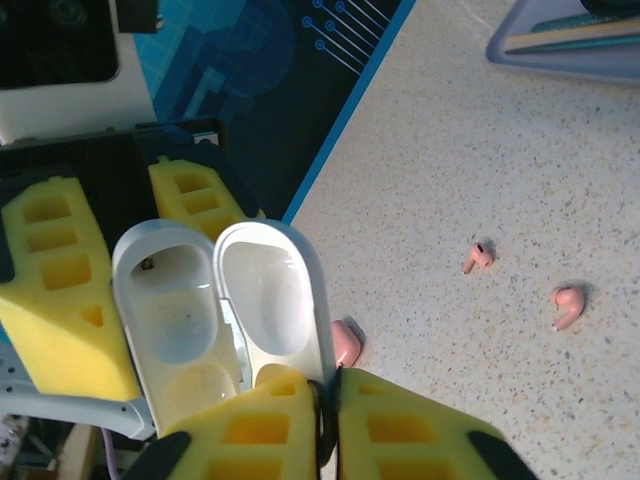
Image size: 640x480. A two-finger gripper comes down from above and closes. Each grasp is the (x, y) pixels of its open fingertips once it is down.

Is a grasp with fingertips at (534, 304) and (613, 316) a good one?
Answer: Yes

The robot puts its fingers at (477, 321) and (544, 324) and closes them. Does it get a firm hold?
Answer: No

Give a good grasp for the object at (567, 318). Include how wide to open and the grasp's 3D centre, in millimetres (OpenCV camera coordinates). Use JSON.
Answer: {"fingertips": [[550, 304], [596, 308]], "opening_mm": 30, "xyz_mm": [176, 44, 272]}

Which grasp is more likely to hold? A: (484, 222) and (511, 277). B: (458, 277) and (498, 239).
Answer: B

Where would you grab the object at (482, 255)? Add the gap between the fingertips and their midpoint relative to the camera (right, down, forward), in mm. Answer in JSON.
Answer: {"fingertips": [[472, 232], [499, 285]], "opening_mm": 64, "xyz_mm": [145, 11, 347]}

